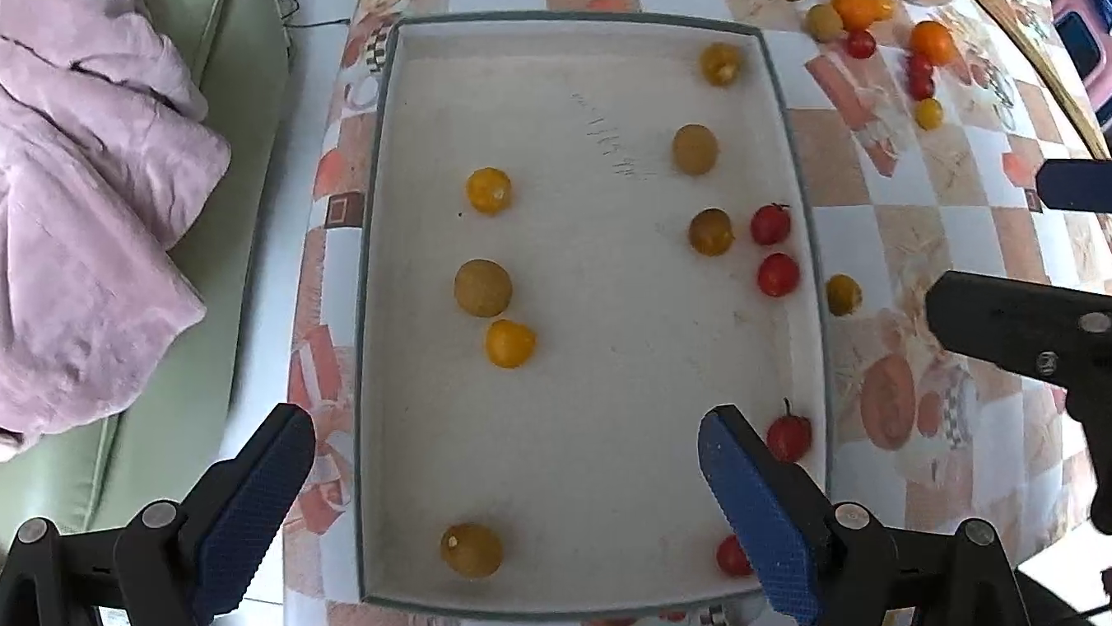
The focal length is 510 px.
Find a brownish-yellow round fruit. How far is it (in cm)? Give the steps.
Pixel: (484, 289)
Opposite edges: (453, 288), (512, 288)
Size in pixels = 512 − 453 = 59 px
Physical size ≈ 2.6 cm
Depth = focal length × physical size / size in pixels = 510 × 2.6 / 59 = 22.5 cm
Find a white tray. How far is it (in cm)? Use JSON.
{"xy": [571, 453], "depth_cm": 22.0}
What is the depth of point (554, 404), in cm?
22.6
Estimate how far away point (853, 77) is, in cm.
27.3
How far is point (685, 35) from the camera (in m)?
0.257
